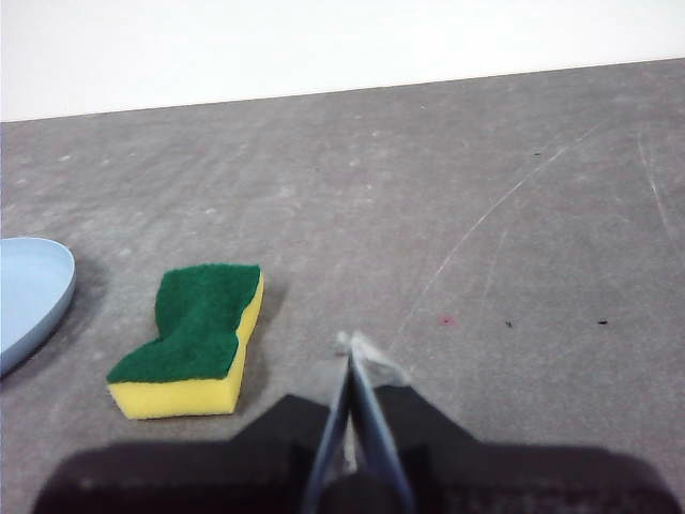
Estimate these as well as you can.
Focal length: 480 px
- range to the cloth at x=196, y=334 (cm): 28
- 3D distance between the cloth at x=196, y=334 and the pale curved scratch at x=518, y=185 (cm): 31
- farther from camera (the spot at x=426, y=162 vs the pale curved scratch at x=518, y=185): spot at x=426, y=162
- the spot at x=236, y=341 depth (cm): 27
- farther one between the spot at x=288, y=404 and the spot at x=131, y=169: spot at x=131, y=169
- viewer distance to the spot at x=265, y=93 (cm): 80
